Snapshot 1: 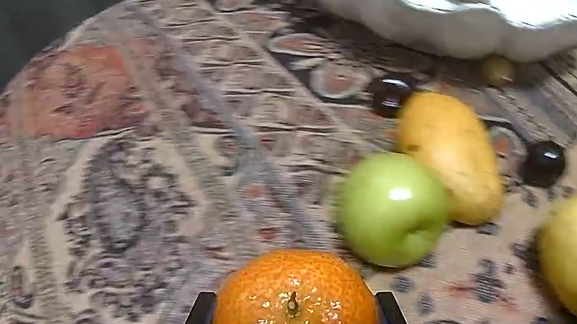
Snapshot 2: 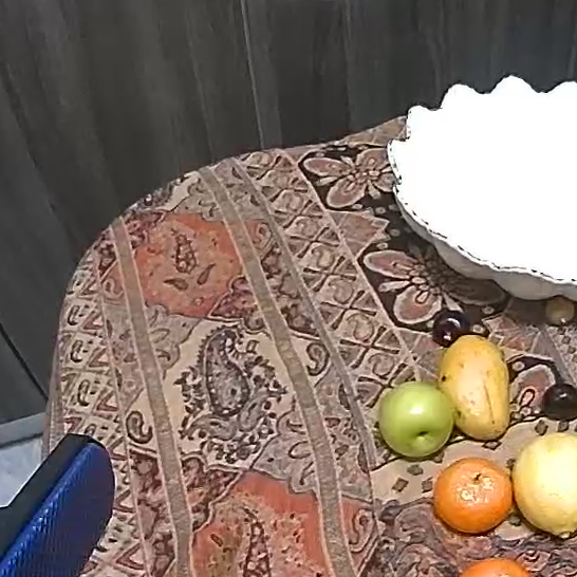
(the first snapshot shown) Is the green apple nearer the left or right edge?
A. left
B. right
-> B. right
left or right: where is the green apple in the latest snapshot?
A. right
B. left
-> A. right
